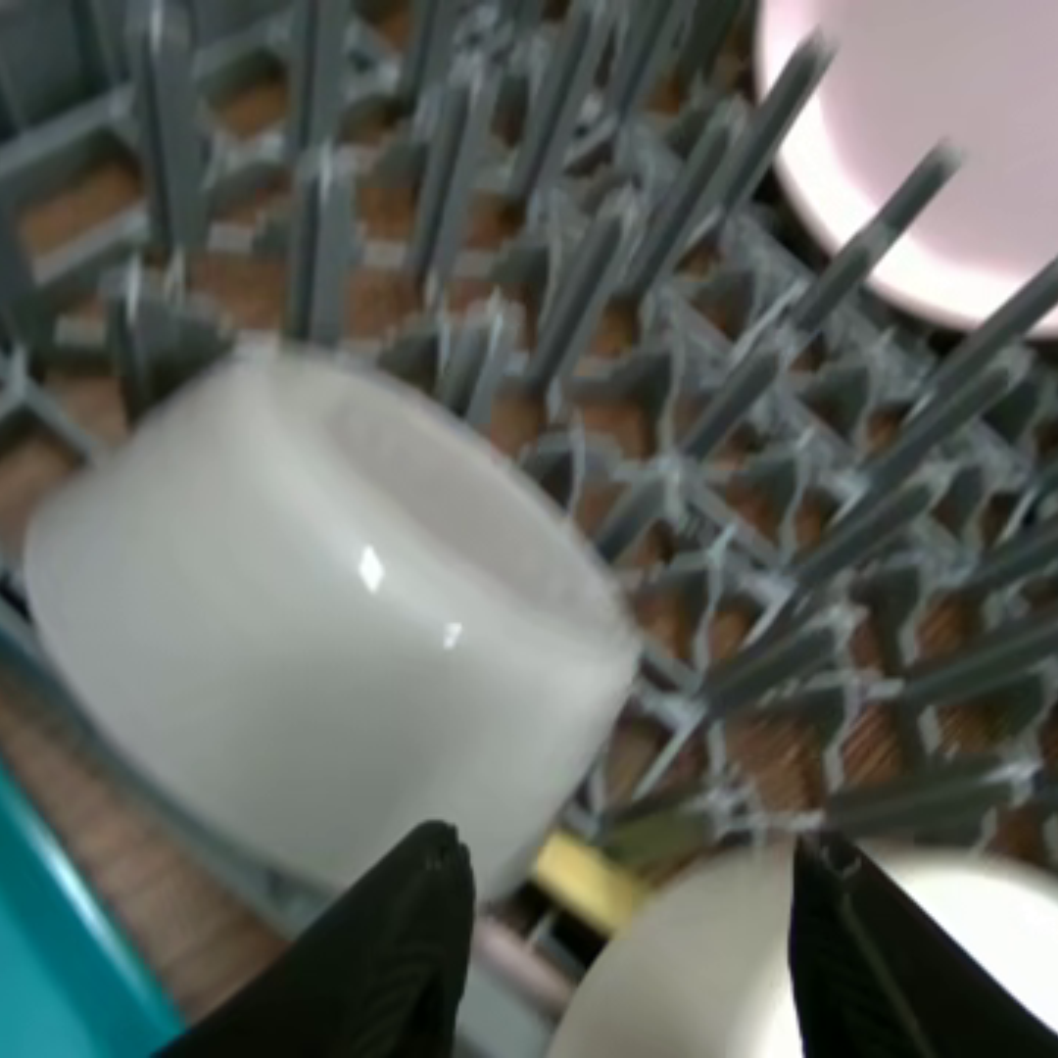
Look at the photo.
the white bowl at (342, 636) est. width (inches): 4
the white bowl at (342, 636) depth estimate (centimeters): 14
